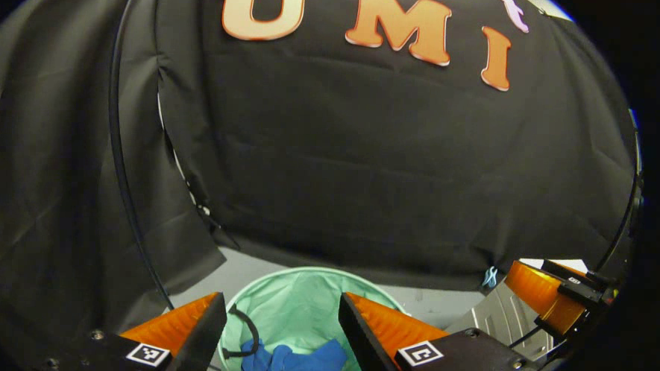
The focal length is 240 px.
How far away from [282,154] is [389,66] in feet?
1.680

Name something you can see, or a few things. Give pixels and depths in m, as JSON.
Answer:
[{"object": "hamper", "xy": [301, 292], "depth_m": 0.508}]

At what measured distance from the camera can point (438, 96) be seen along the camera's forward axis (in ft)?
2.237

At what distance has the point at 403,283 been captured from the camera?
1065 millimetres

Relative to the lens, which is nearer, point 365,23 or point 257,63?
point 365,23

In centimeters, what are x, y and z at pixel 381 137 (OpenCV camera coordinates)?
(17.6, -18.0, 77.2)

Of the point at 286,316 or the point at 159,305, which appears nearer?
the point at 286,316

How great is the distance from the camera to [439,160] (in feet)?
2.566

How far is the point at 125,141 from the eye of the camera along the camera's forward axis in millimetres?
548

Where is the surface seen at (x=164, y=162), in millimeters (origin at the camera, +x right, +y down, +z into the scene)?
(-627, -109, 751)

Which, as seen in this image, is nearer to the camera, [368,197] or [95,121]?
[95,121]

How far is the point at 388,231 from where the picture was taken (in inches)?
37.43

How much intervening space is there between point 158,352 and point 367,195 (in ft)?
2.815

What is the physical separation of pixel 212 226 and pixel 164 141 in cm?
54.5

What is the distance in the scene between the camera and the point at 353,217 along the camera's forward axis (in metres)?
0.939

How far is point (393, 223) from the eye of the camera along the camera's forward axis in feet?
3.050

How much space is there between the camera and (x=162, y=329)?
7.1 centimetres

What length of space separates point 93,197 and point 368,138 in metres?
0.901
